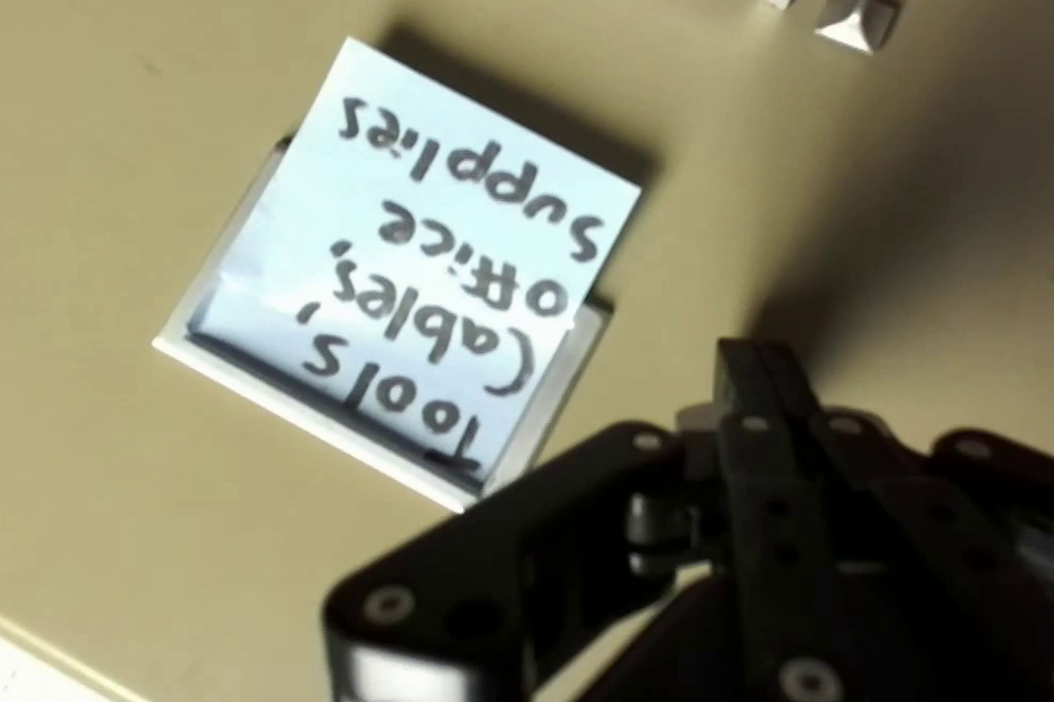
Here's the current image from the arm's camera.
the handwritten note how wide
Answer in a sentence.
To grasp the handwritten note, the gripper must open about 0.089 m.
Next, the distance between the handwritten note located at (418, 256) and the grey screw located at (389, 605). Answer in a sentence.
The distance separating the handwritten note located at (418, 256) and the grey screw located at (389, 605) is roughly 0.129 m.
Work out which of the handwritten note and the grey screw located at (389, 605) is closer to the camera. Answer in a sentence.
Measured from the camera, the closer of the handwritten note and the grey screw located at (389, 605) is the grey screw.
